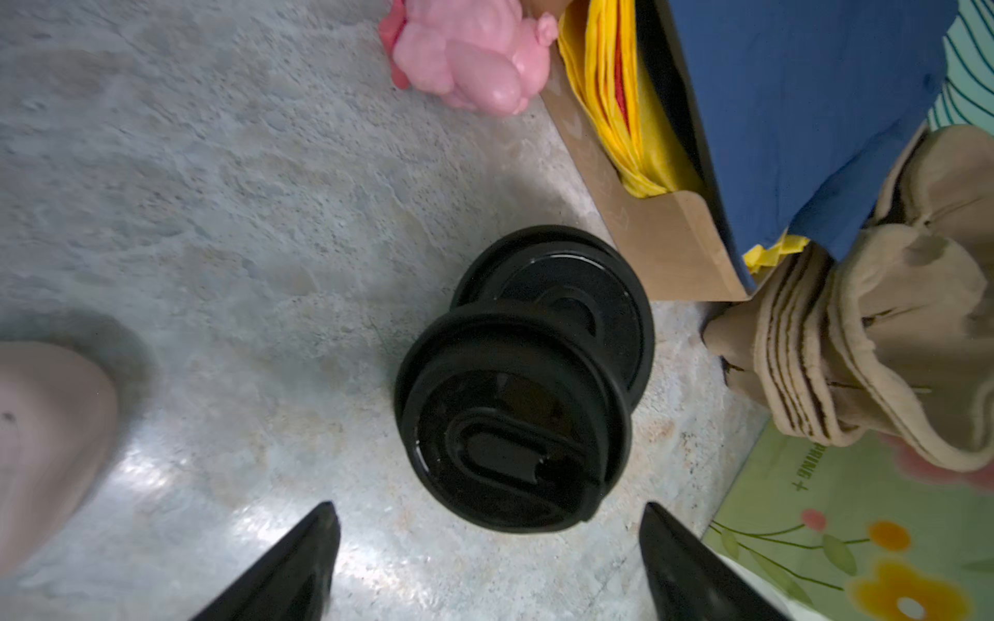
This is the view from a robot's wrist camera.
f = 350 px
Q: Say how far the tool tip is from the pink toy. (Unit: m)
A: 0.137
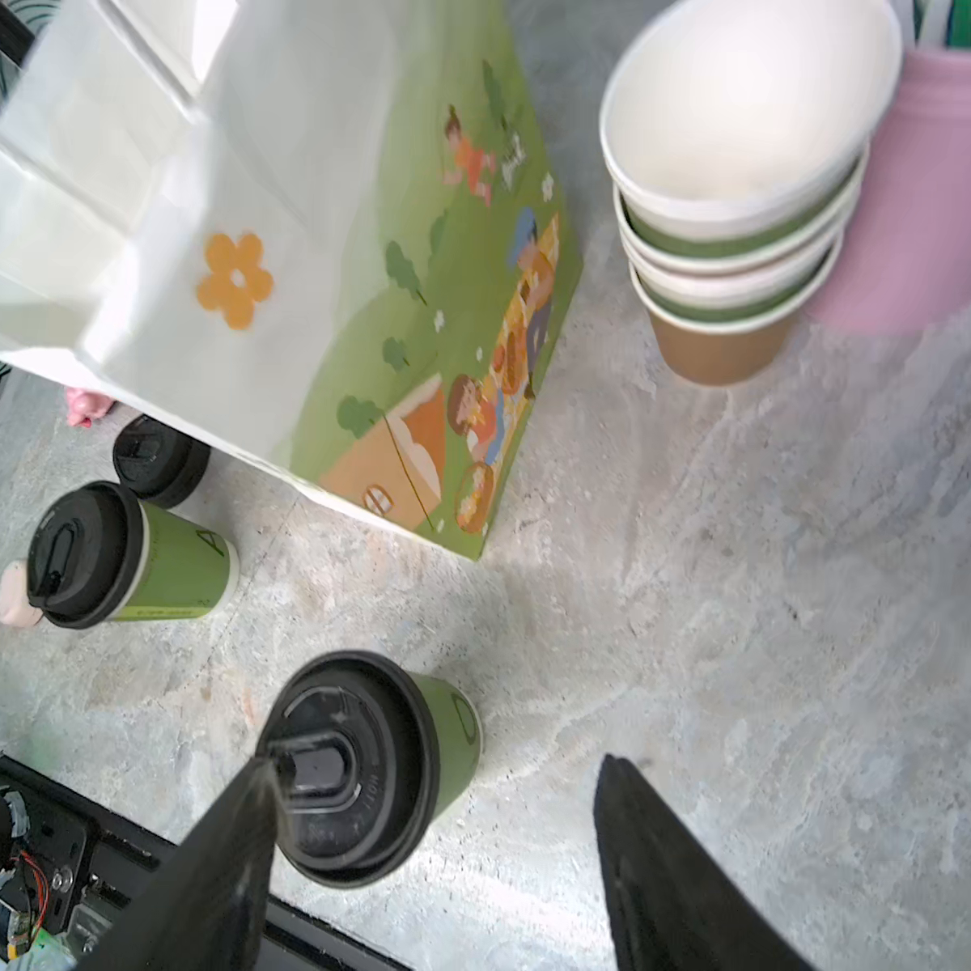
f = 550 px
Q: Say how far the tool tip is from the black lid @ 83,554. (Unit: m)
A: 0.320
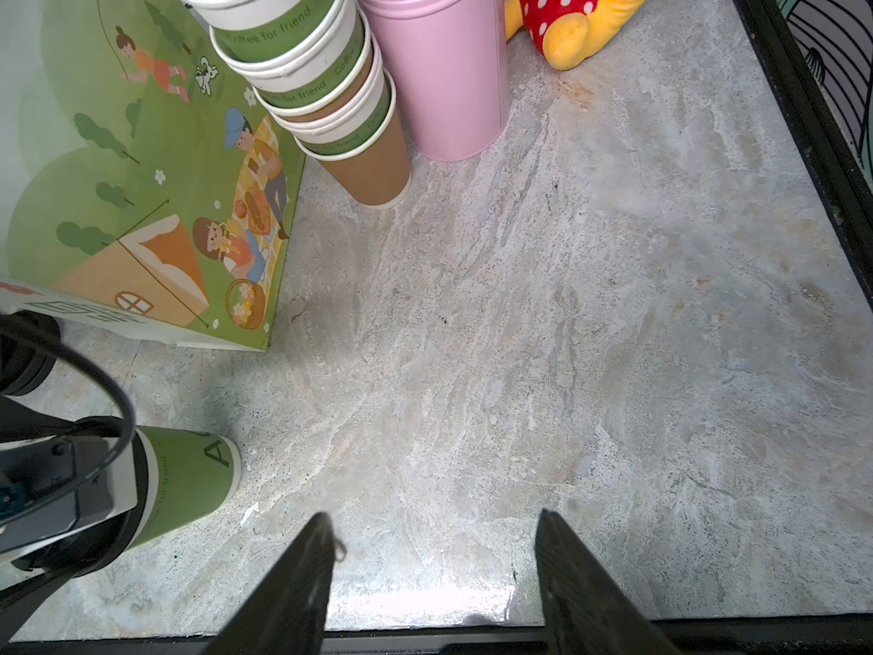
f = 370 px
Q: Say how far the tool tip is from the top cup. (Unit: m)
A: 0.229
